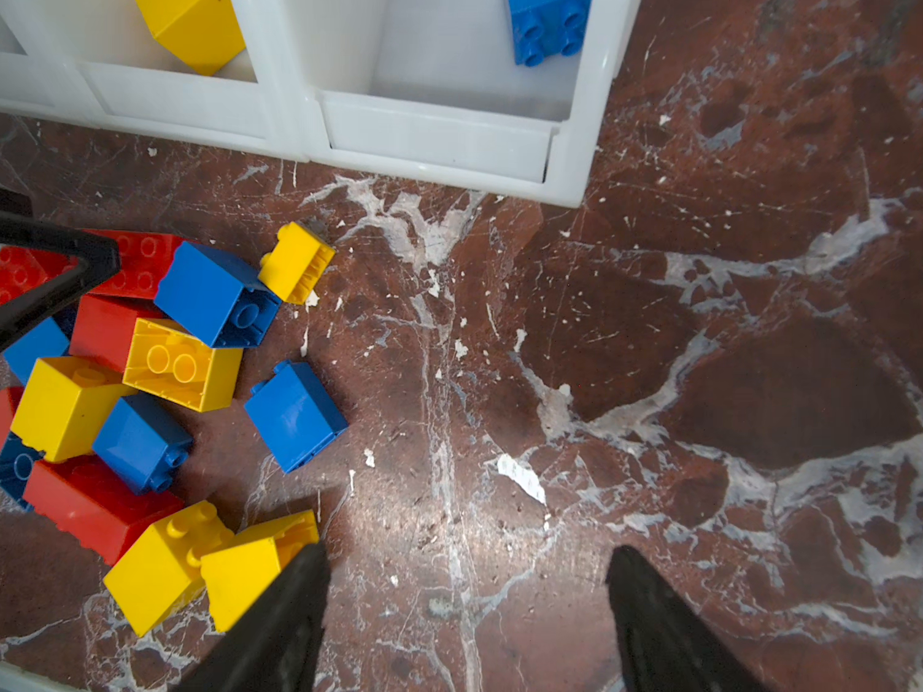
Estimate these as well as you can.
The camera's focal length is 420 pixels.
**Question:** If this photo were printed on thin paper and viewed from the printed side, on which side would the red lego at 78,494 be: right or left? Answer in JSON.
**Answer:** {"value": "left"}

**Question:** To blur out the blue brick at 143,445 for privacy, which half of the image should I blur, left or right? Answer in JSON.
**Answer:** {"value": "left"}

